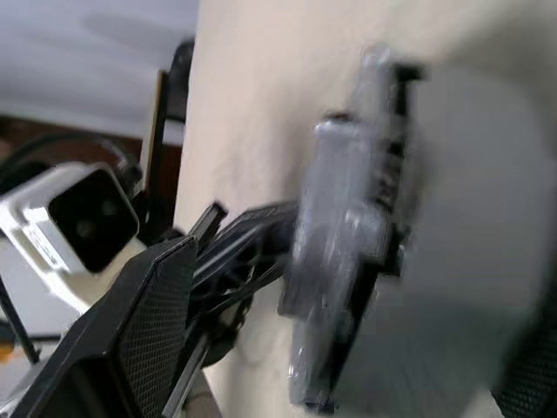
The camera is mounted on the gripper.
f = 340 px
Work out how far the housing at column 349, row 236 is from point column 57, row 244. Approximately 12.4 cm
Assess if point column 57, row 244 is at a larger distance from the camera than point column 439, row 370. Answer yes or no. Yes
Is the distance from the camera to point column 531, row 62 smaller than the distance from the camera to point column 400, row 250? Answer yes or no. No
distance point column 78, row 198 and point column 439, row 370 Approximately 14.7 cm
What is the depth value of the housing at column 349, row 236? Approximately 7.3 cm
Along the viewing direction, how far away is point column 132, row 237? Approximately 17.0 cm
